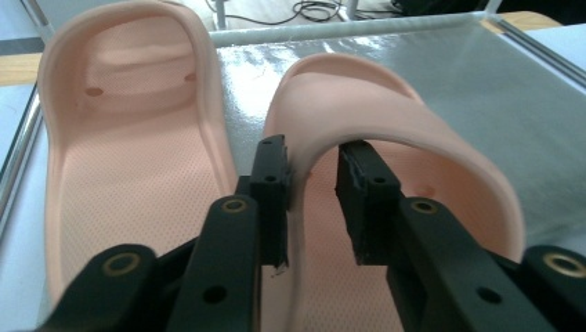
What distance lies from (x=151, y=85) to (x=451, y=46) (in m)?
0.30

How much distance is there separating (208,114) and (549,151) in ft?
0.82

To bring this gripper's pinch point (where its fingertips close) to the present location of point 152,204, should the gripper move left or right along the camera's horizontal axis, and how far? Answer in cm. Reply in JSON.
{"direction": "left", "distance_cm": 7.5}

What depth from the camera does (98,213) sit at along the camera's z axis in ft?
0.44

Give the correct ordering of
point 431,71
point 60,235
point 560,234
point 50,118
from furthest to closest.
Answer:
point 431,71, point 560,234, point 50,118, point 60,235

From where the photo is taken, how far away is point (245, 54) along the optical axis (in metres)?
0.28

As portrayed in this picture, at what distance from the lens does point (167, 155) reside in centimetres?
16.0

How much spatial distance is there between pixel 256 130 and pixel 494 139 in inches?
7.16

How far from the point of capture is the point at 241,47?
0.934 feet

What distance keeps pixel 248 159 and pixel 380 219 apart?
13.2 centimetres

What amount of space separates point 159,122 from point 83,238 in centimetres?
7.7

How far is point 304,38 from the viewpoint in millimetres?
307

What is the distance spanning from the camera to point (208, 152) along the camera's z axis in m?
0.16

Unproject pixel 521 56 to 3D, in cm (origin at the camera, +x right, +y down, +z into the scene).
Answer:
(24.3, -11.7, 31.6)

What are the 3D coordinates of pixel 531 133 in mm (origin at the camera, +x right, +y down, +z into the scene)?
(190, -26, 237)

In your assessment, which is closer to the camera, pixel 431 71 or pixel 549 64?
pixel 431 71

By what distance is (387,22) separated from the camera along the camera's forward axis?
1.081 ft

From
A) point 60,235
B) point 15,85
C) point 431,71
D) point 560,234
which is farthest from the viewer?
point 431,71

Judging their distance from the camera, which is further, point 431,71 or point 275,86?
point 431,71

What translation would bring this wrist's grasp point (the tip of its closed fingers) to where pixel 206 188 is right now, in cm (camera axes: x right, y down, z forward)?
(-5.2, 0.9, 3.6)

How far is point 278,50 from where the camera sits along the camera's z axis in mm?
287

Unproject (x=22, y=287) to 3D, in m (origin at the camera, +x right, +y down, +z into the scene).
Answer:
(-0.128, 0.057, 0.141)

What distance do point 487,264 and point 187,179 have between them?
0.429 ft

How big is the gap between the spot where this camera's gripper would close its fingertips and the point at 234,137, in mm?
113

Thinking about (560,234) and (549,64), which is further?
(549,64)

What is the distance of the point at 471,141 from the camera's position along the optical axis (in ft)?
0.74

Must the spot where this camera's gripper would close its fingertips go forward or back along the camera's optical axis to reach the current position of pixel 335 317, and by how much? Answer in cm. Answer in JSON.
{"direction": "forward", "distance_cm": 2.2}
